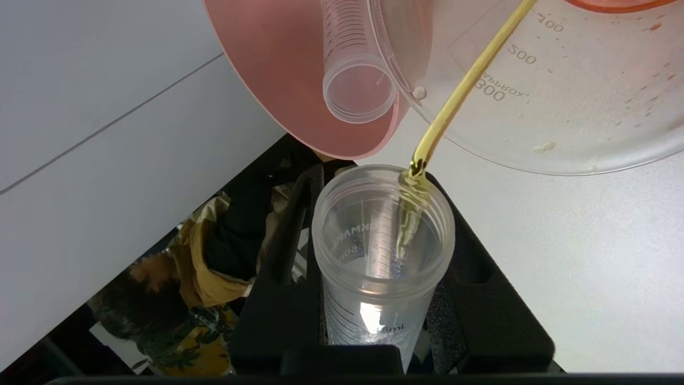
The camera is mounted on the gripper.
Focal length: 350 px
Estimate depth: the surface at (557, 161). (in centimetres) Round it. Approximately 9 centimeters.
The surface at (76, 82) is how far from the camera in centimetres? Round it. Approximately 27 centimeters.
Nearer to camera: the surface at (256, 152), or the surface at (594, 369)? The surface at (594, 369).
How far does the surface at (114, 82) lie from the point of view of this shot in centimetres? Round it. Approximately 30 centimeters.
What distance is there between the surface at (594, 369) and the surface at (557, 161) in centimetres? Round it. Approximately 35 centimeters.
